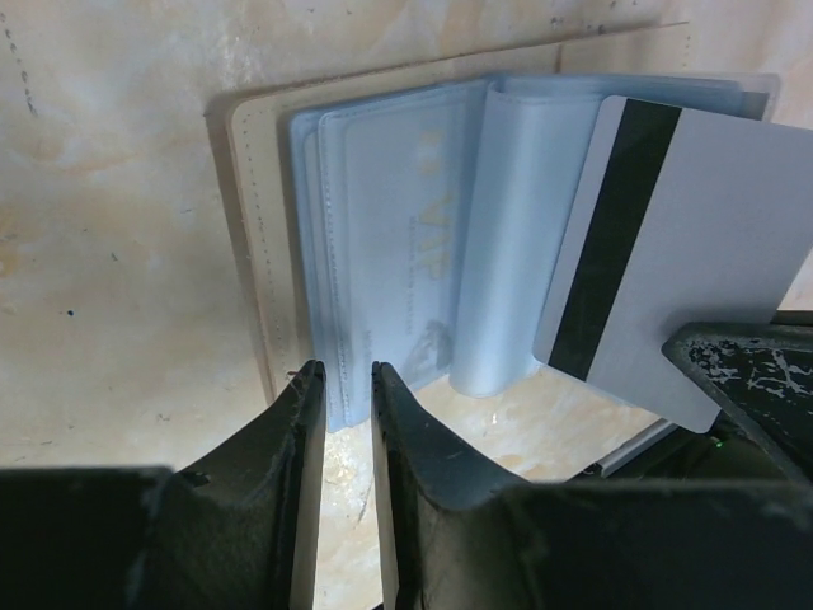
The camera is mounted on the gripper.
In 3D, how far are the fingertips from the light credit card @ (714, 229)? Report lengths in millimetres. No need to be exact.

My estimate: 101 millimetres.

